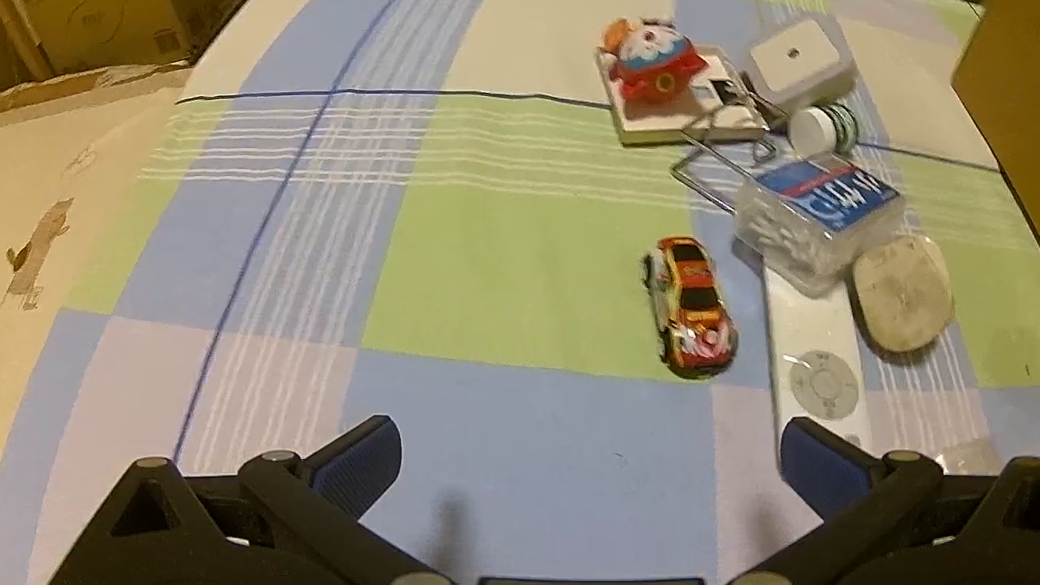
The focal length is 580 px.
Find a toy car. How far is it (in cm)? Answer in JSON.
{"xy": [677, 273], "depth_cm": 24.0}
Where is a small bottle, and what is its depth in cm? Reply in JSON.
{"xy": [815, 129], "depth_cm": 30.9}
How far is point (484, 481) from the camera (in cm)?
20.3
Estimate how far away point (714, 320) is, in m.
0.23
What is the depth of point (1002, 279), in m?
0.28
